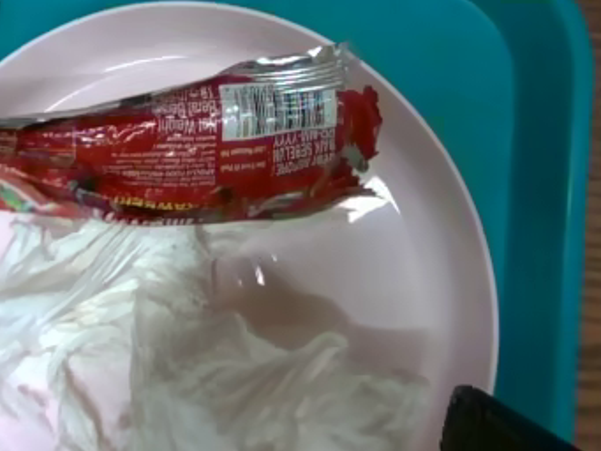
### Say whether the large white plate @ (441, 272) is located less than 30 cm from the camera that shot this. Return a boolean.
true

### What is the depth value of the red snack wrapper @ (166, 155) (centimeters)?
15 cm

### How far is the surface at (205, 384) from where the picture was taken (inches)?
6 in

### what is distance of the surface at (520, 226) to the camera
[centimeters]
18 cm

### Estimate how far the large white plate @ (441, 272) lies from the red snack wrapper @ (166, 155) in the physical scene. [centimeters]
8 cm

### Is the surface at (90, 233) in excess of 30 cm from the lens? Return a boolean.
false

